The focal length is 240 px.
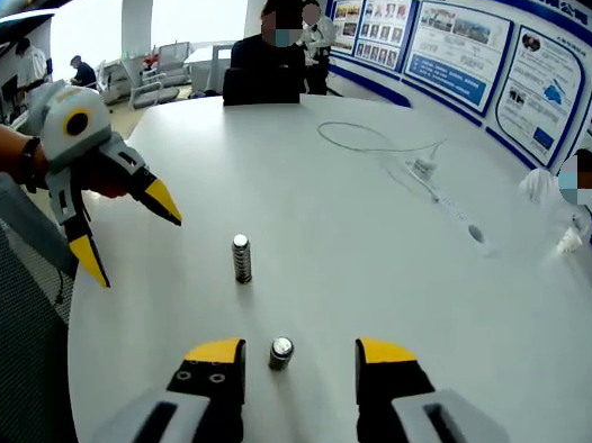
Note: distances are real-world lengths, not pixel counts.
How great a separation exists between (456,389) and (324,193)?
308mm

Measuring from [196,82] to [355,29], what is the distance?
262.5 centimetres

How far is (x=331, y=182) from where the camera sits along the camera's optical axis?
1.201 feet

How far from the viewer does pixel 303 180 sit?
36.1cm

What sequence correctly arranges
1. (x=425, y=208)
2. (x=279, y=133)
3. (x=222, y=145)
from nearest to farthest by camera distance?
(x=425, y=208) < (x=222, y=145) < (x=279, y=133)

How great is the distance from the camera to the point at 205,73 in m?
1.711

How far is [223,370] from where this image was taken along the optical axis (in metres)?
0.076

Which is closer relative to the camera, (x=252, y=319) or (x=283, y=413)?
(x=283, y=413)

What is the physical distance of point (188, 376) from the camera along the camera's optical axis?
0.069 meters

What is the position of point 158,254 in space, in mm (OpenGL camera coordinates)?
(-154, -36, -232)

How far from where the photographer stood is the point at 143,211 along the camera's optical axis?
0.274m

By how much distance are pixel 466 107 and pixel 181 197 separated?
2.413 meters

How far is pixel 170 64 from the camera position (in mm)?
2259

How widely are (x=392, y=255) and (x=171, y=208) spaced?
0.822 feet

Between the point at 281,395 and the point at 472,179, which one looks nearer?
the point at 281,395

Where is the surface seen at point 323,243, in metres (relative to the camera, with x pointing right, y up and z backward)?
(0.032, -0.025, -0.274)

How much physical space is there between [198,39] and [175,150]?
4.269 metres

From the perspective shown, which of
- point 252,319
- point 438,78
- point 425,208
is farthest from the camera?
point 438,78

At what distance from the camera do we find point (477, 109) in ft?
4.895

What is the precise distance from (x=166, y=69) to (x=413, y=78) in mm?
3038

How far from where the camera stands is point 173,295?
0.662 feet

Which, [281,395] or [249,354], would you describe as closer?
[281,395]

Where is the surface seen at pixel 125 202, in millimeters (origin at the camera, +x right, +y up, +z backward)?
(-249, 29, -282)
